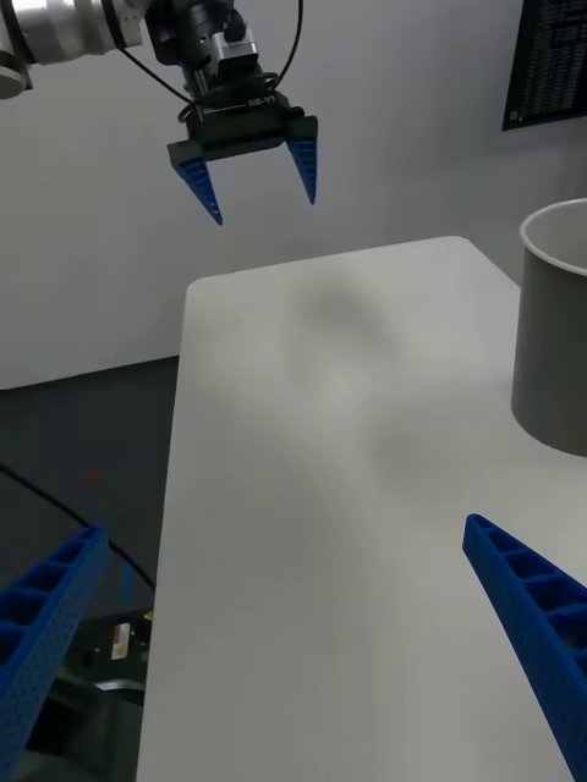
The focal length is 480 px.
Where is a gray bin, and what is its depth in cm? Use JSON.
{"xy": [555, 330], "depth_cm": 47.0}
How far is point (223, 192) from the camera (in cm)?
174.9
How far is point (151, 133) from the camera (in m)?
1.608
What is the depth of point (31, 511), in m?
1.672
